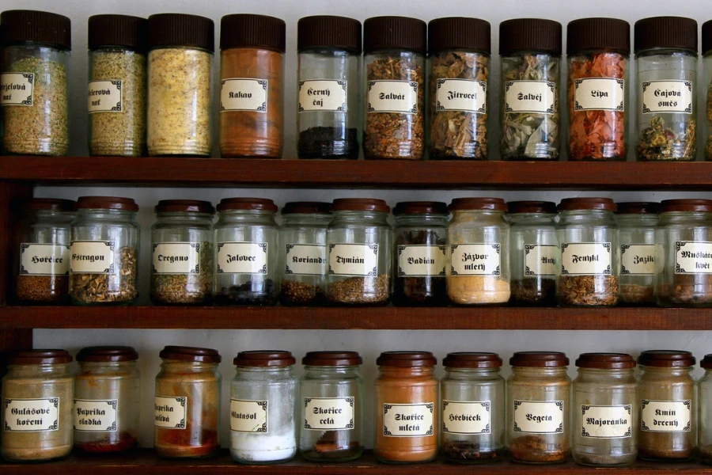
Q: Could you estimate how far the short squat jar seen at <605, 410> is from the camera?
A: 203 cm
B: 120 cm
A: B
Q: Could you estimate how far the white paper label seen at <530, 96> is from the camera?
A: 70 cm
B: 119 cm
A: B
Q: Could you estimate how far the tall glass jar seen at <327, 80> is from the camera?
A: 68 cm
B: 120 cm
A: B
